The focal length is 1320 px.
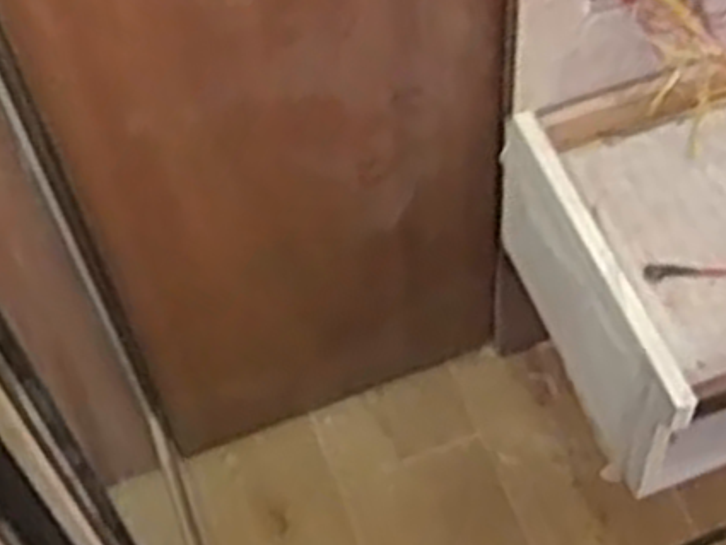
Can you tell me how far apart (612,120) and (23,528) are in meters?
0.856

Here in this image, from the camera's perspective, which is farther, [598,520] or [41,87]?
[598,520]

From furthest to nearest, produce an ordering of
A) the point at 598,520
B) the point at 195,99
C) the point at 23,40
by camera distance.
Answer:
the point at 598,520 → the point at 195,99 → the point at 23,40

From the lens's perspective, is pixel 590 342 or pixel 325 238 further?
pixel 325 238

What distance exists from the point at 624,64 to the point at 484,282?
444mm

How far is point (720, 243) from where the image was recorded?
1266 mm

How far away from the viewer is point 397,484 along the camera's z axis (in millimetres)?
1740

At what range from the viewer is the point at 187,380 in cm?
166.0

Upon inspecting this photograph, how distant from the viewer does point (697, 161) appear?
4.385ft

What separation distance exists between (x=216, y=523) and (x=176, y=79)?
716 millimetres

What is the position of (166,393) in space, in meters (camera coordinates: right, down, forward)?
(-0.242, 0.150, 1.655)

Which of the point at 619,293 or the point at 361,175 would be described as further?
the point at 361,175

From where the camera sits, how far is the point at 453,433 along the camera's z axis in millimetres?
1775

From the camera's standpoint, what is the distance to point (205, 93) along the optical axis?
3.956 feet

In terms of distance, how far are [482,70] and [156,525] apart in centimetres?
68.6

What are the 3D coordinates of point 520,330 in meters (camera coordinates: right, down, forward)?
(0.216, 0.080, 1.804)

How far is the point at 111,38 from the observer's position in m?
1.121

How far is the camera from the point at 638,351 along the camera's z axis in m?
1.229

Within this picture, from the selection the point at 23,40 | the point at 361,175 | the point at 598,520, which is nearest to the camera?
the point at 23,40

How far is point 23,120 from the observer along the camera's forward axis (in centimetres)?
116.8

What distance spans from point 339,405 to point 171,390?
26.2 centimetres

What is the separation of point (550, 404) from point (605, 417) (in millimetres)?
446

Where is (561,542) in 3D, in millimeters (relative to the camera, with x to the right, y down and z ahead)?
(254, 346, 1689)
